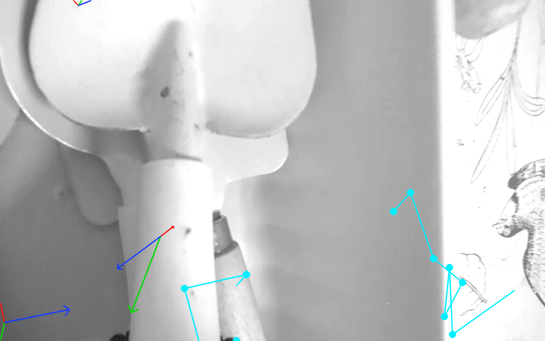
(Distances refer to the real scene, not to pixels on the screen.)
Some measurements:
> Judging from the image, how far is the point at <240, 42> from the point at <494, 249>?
21.0 cm.
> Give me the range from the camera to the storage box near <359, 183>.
9.6 cm.
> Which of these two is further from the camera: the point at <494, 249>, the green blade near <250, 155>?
The point at <494, 249>.
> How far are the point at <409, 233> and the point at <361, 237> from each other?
1.2 cm.
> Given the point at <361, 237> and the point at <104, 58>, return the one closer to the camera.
The point at <104, 58>.
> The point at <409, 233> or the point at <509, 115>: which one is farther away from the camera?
The point at <509, 115>.
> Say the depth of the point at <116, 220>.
9.4 cm.
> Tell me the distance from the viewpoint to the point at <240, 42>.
8.7 cm.
